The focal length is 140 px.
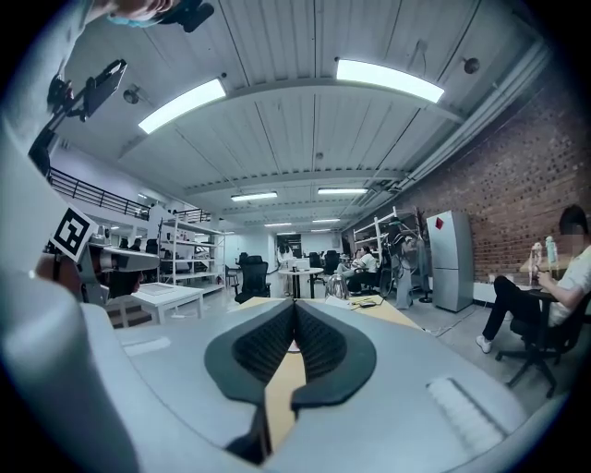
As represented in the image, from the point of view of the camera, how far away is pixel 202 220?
5707 mm

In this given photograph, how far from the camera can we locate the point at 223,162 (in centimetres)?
233.4

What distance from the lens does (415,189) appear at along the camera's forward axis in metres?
2.607

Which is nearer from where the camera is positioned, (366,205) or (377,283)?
(377,283)

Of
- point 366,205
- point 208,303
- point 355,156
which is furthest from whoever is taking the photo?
point 366,205

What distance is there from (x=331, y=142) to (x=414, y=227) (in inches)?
105.38

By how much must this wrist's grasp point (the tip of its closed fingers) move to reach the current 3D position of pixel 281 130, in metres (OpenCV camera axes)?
(-0.225, -1.563, 1.668)

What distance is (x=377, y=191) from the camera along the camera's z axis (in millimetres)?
3257

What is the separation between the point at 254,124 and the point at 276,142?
48.0cm

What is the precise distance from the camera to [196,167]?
2.331m

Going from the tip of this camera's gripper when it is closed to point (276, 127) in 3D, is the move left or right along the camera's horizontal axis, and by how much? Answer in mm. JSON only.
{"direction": "left", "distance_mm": 285}

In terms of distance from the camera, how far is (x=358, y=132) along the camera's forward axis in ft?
5.850

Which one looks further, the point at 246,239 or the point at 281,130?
the point at 246,239

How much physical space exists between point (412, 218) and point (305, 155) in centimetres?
287.0

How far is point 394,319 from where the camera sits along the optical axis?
0.530 metres

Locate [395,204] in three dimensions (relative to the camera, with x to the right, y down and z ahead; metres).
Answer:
(2.769, -0.809, 3.404)

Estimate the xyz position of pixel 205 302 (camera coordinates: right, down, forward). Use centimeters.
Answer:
(-218.2, 165.1, 278.4)

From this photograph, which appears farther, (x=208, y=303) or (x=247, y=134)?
(x=208, y=303)

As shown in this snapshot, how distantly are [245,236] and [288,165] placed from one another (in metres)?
3.569

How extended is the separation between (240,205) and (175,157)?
2724mm

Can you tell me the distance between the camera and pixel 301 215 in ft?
16.507

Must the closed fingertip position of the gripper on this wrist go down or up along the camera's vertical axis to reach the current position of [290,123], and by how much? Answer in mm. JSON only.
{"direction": "up", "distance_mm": 1588}

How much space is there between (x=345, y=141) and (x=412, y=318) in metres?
3.036

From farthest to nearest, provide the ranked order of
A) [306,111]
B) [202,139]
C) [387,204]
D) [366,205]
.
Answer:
[366,205] > [387,204] > [202,139] > [306,111]

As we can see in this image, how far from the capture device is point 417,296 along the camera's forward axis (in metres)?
2.276

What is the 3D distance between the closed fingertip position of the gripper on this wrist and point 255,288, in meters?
2.553

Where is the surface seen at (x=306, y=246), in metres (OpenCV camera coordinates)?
(0.369, 0.515, 5.581)
